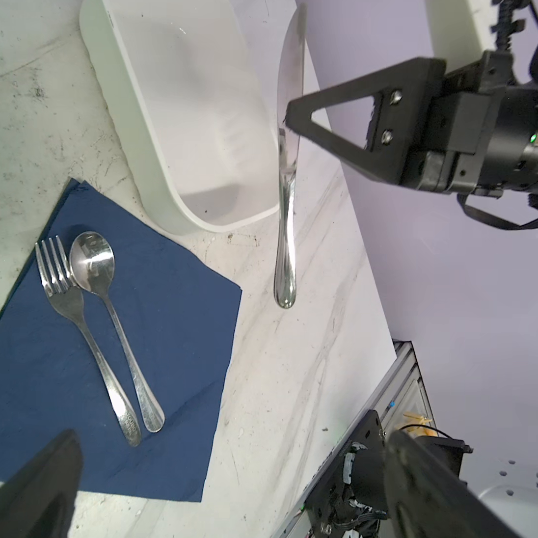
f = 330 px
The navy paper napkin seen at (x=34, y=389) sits 23 centimeters from the camera.
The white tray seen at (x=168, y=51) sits 37 centimeters from the camera.
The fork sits 25 centimeters from the camera.
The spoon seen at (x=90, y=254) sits 25 centimeters from the camera.
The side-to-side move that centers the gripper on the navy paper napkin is 14 centimeters left.
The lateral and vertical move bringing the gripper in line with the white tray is 7 centimeters left and 12 centimeters up.
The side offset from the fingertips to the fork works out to 13 centimeters left.
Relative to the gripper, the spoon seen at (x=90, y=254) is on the left.
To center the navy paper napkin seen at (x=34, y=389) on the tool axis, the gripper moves 14 centimeters left and 9 centimeters down.
